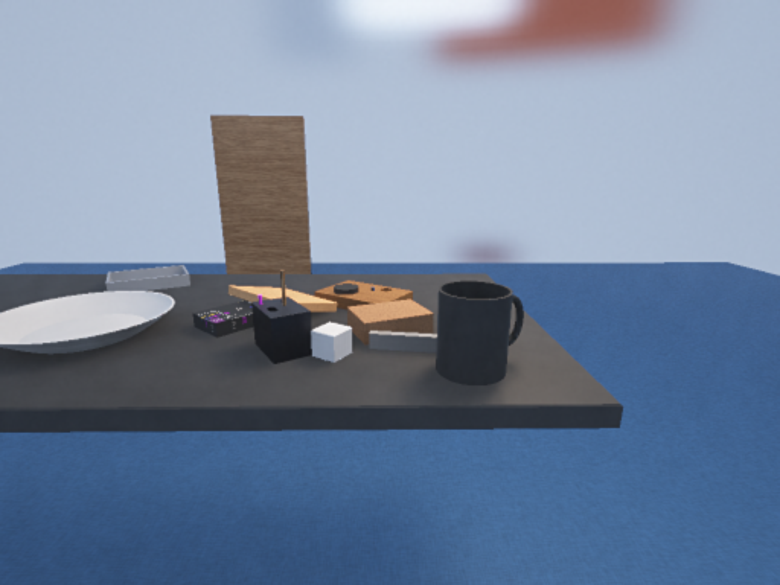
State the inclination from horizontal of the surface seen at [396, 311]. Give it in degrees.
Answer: 2°
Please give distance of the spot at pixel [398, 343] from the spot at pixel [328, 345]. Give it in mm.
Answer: 100 mm
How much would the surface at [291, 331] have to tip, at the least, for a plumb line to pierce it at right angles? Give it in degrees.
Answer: 90°
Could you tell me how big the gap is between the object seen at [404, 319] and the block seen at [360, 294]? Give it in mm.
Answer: 21 mm
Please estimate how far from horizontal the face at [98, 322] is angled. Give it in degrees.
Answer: 1°
